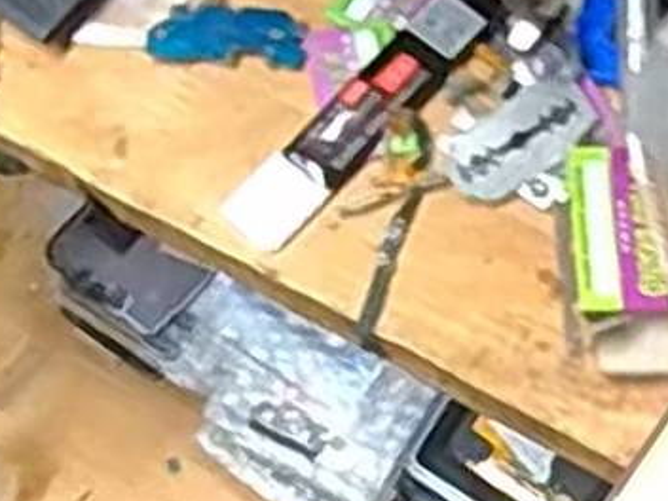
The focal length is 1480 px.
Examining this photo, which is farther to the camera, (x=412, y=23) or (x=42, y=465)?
(x=42, y=465)

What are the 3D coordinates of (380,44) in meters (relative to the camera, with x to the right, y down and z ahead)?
(0.013, -0.057, 0.412)

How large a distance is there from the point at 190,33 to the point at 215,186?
4.9 cm

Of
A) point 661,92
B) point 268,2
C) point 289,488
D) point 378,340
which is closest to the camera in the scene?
point 661,92

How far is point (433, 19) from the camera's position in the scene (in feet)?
1.355

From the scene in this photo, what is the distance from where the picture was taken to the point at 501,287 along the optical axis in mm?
383

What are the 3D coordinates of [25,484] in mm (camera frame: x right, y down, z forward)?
(-161, 123, 773)

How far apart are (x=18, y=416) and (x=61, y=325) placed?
5.4cm

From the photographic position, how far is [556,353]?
0.375 m

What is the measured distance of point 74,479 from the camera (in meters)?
0.778

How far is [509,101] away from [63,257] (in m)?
0.329

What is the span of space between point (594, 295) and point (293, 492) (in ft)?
1.257

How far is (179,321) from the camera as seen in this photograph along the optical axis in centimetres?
68.2

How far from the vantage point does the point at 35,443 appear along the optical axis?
2.572ft

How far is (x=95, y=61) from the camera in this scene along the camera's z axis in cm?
41.9

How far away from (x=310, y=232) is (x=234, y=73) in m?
0.054

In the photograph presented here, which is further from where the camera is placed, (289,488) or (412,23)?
(289,488)

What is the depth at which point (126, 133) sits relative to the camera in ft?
1.348

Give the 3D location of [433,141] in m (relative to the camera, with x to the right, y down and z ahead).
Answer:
(0.027, -0.029, 0.400)

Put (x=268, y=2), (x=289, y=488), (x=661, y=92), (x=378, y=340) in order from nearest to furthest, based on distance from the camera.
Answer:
(x=661, y=92)
(x=378, y=340)
(x=268, y=2)
(x=289, y=488)

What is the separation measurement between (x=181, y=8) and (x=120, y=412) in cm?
40.3

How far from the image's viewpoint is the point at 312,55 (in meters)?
0.414

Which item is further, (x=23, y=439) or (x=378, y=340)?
(x=23, y=439)
